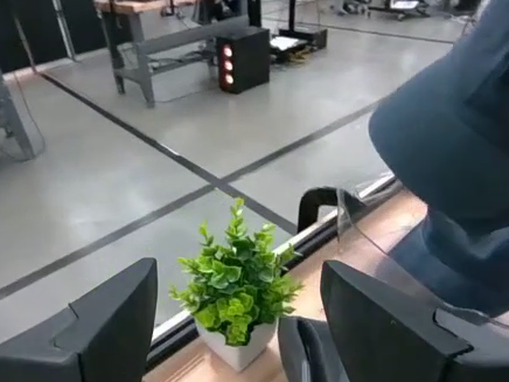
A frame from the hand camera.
Prompt: Which side of the gripper, from the camera's view, would a correct description put the hat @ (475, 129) on, right or left?
Response: Right.

Prompt: From the camera's view, which side of the gripper, left or right, is the same side the hat is on?
Response: Right.

